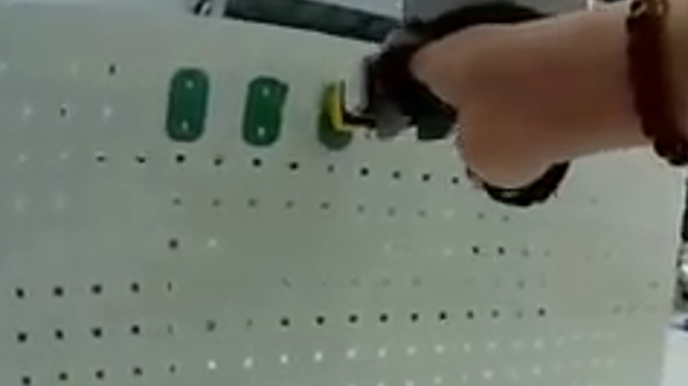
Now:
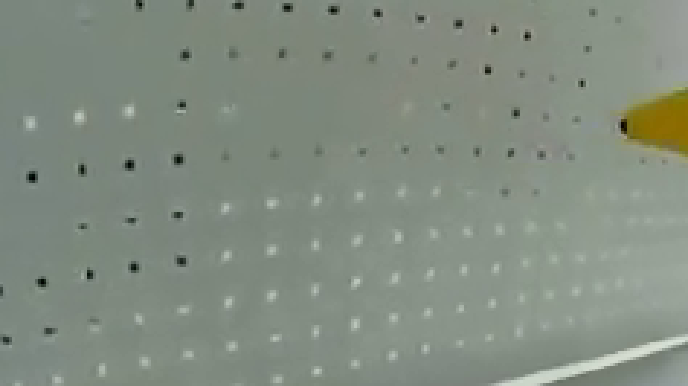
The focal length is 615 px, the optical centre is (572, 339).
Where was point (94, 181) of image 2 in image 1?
[107, 339]
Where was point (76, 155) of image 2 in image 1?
[91, 317]
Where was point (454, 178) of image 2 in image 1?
[397, 338]
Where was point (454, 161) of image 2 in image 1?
[396, 324]
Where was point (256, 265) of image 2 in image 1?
out of view
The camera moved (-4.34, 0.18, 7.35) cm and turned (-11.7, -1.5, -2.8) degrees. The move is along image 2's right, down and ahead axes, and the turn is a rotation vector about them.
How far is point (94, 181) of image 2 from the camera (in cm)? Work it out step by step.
Match in image 1: (107, 339)
Lens distortion: too large to triangulate
Depth ≈ 21.5 cm
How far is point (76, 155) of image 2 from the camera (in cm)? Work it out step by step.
Match in image 1: (91, 317)
Lens distortion: too large to triangulate
Depth ≈ 20.4 cm
